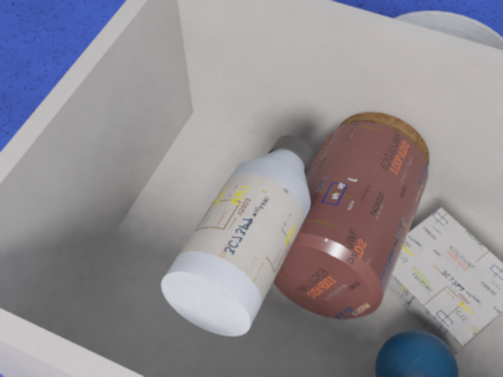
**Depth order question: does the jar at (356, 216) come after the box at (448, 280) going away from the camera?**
No.

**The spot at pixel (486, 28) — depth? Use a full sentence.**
The distance from the camera to the spot at pixel (486, 28) is 600 mm.

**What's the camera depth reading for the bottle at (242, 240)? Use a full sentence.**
Along the camera's viewing axis, the bottle at (242, 240) is 341 mm out.

